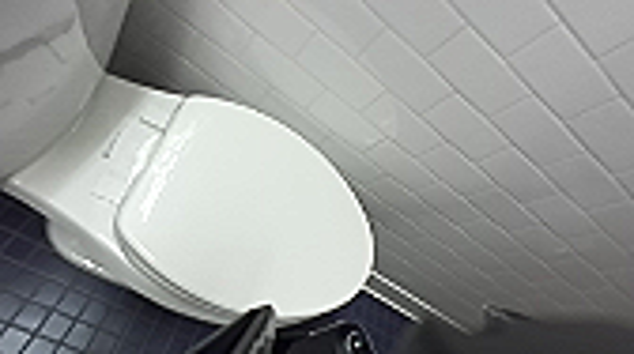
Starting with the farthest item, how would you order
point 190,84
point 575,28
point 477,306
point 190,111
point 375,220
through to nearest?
point 477,306, point 375,220, point 190,84, point 190,111, point 575,28

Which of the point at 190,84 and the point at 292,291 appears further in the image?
the point at 190,84

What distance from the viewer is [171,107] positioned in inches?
22.46

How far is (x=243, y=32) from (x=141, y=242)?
0.379 m

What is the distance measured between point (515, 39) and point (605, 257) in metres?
0.606

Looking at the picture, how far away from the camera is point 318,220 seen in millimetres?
635

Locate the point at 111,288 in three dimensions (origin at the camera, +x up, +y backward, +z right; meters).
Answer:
(-0.247, -0.815, -0.487)

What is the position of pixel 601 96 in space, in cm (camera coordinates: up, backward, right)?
(13.1, -48.4, 41.8)

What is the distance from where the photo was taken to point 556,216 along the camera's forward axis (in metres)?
0.700

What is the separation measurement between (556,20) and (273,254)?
0.510 m

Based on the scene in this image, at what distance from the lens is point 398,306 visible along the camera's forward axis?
128.3cm

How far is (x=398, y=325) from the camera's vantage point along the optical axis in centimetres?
126.8

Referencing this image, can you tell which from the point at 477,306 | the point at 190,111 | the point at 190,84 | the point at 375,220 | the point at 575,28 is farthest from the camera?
the point at 477,306

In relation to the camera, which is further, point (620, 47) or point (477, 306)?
point (477, 306)

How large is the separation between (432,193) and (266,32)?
483 millimetres

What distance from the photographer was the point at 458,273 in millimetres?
998

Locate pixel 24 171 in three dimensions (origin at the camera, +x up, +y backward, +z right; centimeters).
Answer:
(2.0, -44.9, -38.4)

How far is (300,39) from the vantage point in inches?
21.77

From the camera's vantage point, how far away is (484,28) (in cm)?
45.9

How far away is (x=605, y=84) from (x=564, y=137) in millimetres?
104

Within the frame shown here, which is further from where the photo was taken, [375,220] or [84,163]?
[375,220]

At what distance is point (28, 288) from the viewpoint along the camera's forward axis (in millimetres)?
734

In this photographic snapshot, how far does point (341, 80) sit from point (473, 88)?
0.215 m
